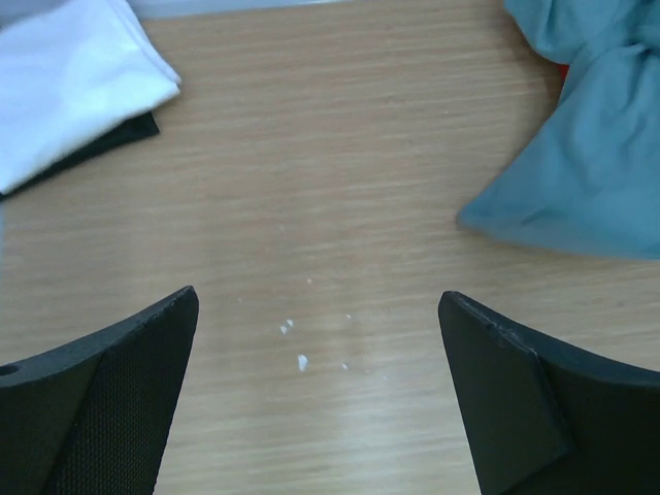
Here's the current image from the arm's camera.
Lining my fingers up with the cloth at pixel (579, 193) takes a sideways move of 9.8 inches right.
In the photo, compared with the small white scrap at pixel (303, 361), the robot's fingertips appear higher.
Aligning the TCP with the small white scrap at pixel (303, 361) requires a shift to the left.
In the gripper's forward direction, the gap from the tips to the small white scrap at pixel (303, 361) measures 4.2 inches.
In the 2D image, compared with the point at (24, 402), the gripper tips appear higher.
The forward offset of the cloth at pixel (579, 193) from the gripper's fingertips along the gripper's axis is 8.3 inches.
